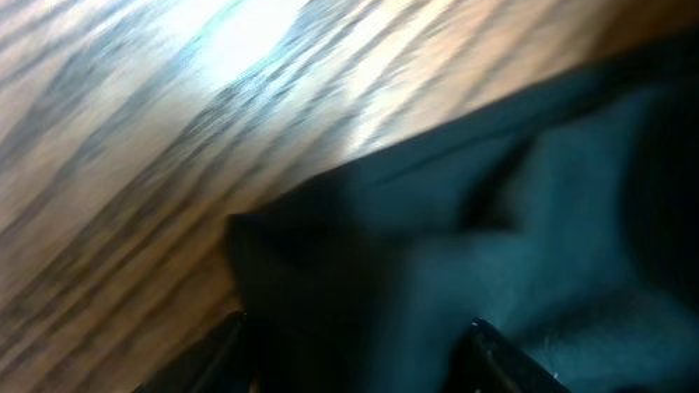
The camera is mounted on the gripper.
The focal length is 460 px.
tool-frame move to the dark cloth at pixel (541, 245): 5cm right, 1cm up, 3cm forward
